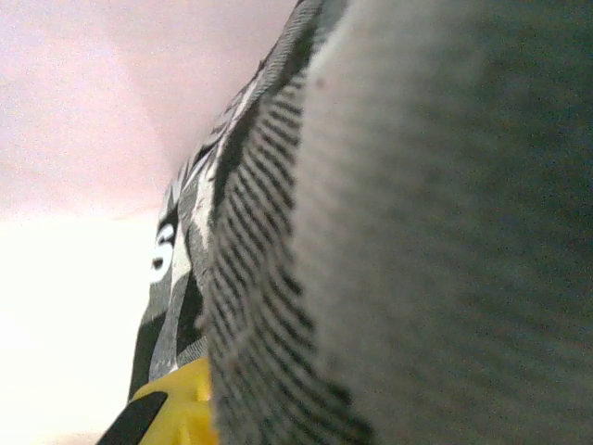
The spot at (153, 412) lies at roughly 0.057 metres from the camera.
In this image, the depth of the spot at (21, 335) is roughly 0.293 metres.
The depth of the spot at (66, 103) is 0.257 metres.
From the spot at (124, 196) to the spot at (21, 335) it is 0.145 metres.
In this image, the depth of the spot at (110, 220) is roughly 0.281 metres.
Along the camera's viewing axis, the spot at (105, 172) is 0.272 metres out.
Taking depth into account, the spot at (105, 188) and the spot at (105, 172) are 0.012 metres apart.
